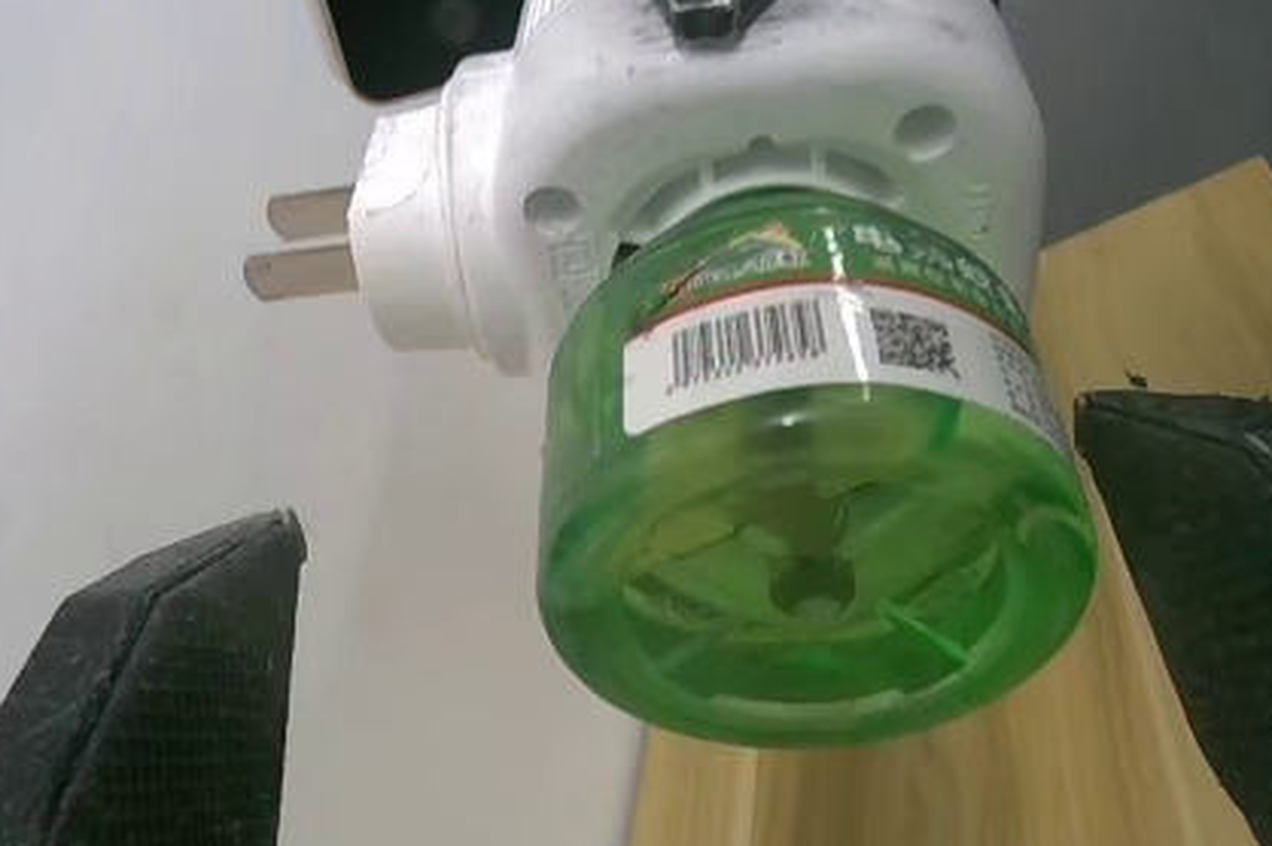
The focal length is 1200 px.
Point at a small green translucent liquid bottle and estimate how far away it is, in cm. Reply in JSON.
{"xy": [820, 531], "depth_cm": 9.7}
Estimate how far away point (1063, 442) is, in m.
0.096
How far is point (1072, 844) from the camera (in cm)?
31.8
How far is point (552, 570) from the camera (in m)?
0.101
